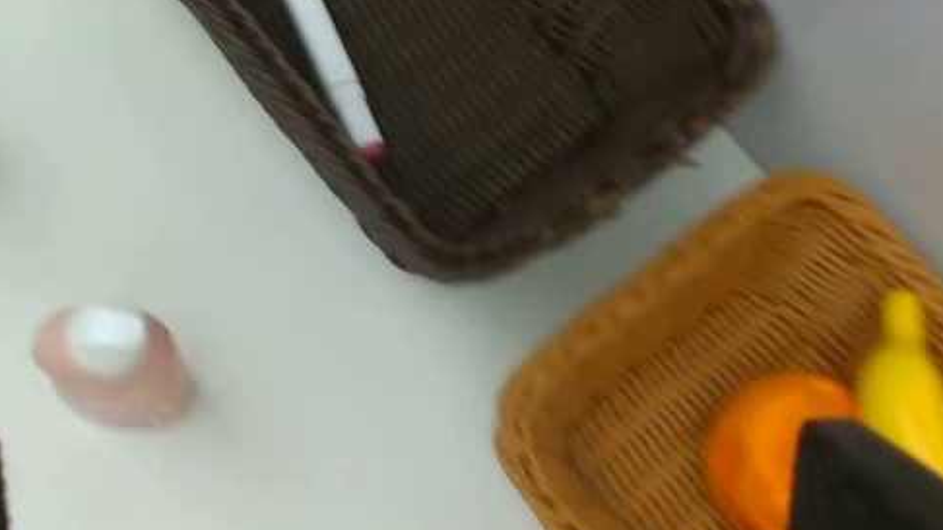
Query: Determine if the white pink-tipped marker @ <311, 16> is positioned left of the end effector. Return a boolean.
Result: true
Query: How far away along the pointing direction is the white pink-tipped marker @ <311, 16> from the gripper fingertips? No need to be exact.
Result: approx. 43cm
